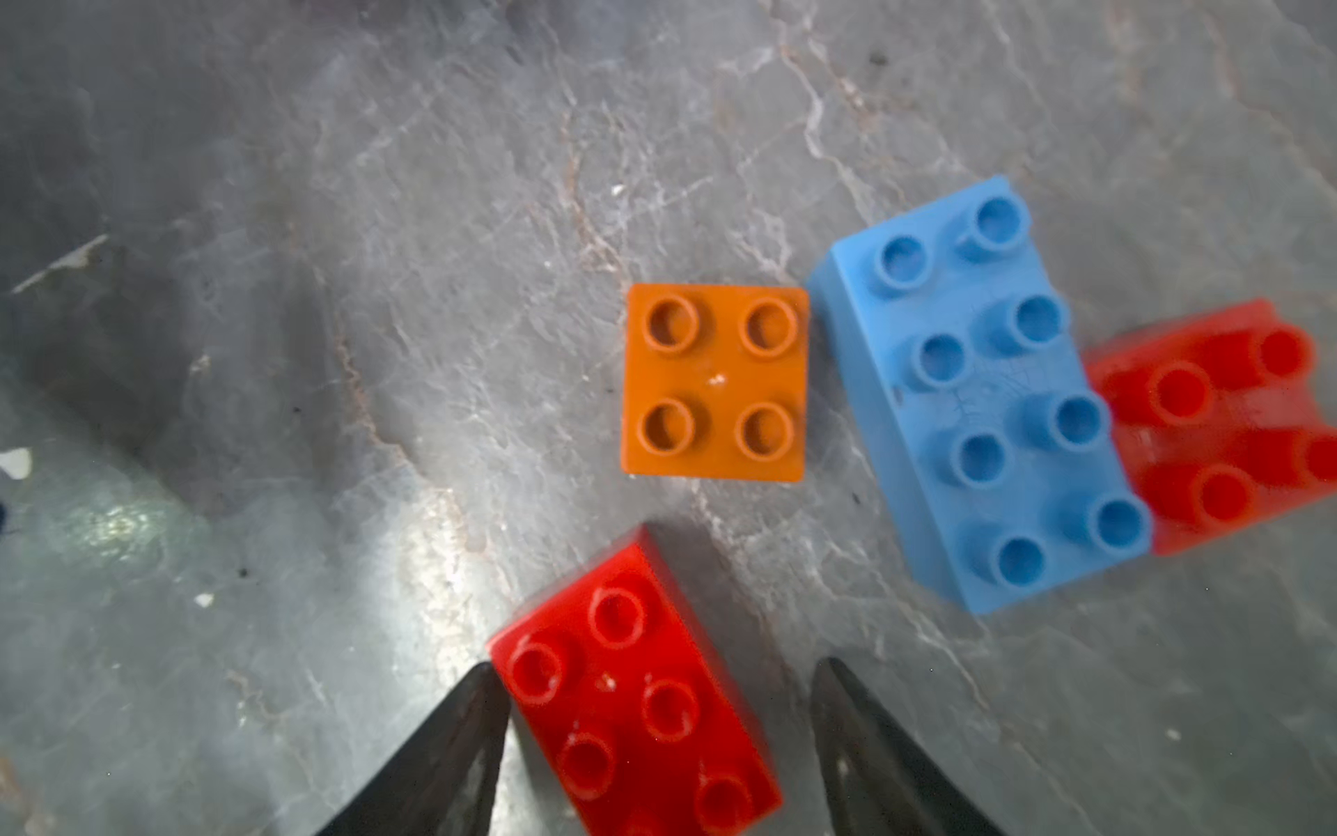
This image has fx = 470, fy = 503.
- i wonder if the orange brick at <717, 341> is wider than 6.5 centimetres
(Y/N)
- N
